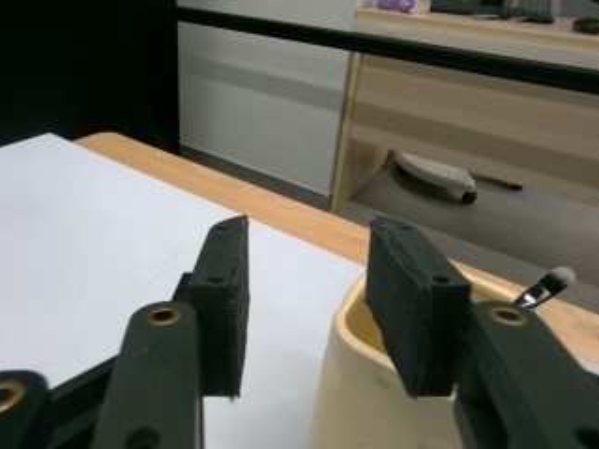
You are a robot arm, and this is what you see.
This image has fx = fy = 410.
(1) When you look at this picture and think about how far things are from the camera, which would you say is nearer, pixel (403, 186) or the thin dark brush near (545, 287)?
Solution: the thin dark brush near (545, 287)
(2) camera to pixel (148, 350) distance pls
I need it in m.
Solution: 0.060 m
(3) How much distance separates the camera from pixel (165, 158)? I need it in m.
Solution: 0.589 m
(4) What's the spatial distance between the thin dark brush near (545, 287) and pixel (100, 315)? I need it in m.
Solution: 0.289 m
(5) When you look at this photo, can you tell me which of the two, pixel (15, 210) or pixel (100, 315), is positioned farther away from the camera that took it?
Solution: pixel (15, 210)
(6) Pixel (517, 32) to pixel (403, 186), how far? I need it in m.
Solution: 0.915 m
(7) What's the range from the camera to pixel (517, 32)? I need it in m.
Solution: 1.086 m
(8) What distance separates pixel (75, 201) from the camera? I need it in m.
Solution: 0.435 m
